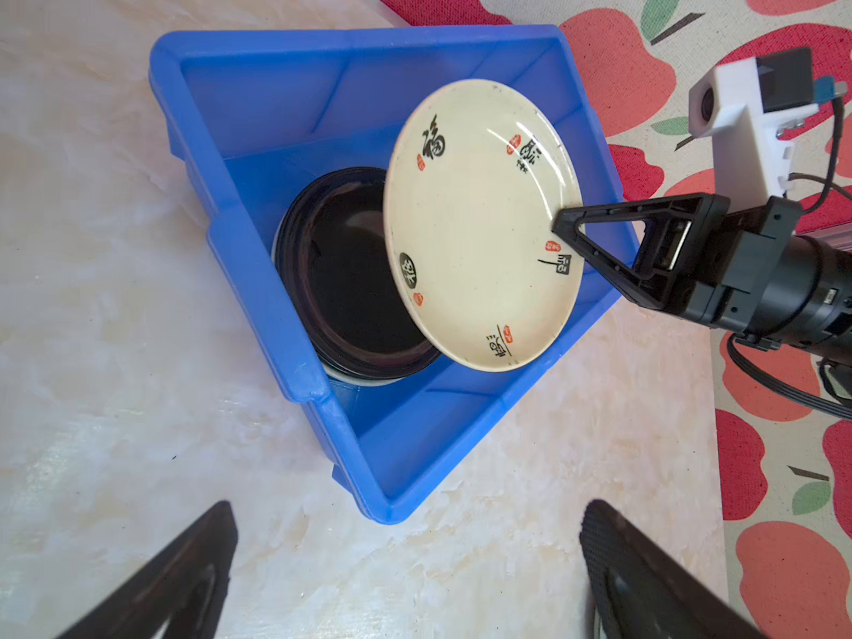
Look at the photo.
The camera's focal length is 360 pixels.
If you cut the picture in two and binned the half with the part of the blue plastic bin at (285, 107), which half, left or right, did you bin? left
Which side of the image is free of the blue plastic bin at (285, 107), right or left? right
